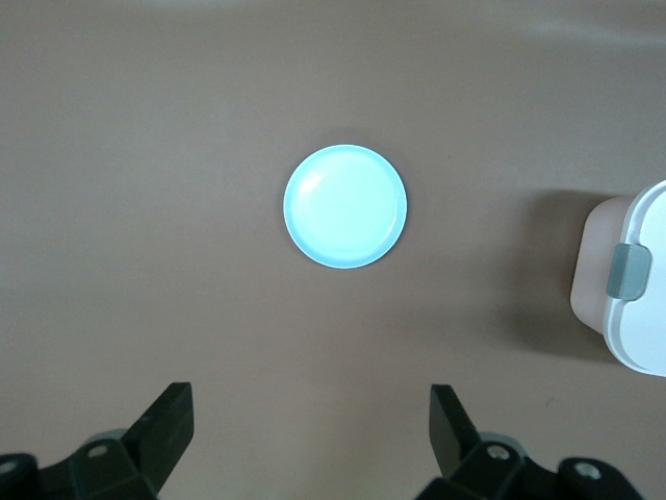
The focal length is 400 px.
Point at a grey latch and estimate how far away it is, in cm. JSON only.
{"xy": [626, 273], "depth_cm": 46.3}
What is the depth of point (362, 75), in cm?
60.2
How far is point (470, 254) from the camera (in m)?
0.626
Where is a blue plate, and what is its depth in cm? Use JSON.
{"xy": [343, 204], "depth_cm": 61.9}
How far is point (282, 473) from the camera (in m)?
0.682
